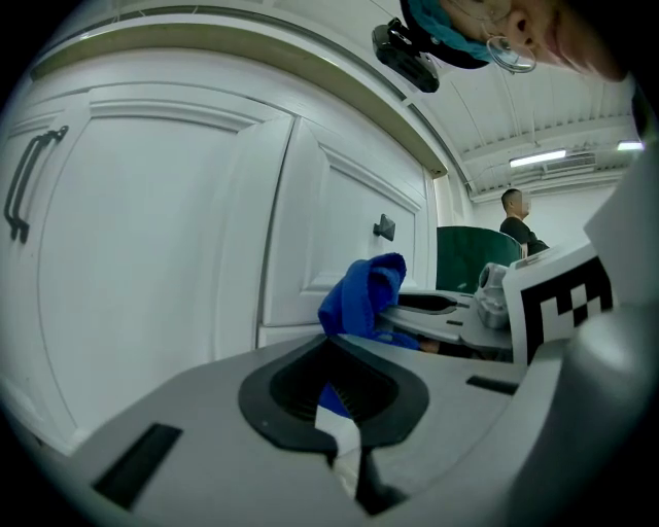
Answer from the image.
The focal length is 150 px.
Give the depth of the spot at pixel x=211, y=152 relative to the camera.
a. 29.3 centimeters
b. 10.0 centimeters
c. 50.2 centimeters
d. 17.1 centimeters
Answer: b.
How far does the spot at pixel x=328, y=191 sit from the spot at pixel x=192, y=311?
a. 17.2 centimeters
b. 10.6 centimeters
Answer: a.
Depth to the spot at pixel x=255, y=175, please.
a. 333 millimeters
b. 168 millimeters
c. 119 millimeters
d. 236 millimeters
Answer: c.
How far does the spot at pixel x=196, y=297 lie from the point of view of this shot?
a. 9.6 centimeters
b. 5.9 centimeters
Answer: a.
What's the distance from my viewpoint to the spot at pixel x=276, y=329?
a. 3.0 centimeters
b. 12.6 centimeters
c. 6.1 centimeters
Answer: b.
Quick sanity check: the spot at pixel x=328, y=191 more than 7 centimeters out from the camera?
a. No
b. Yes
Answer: b.
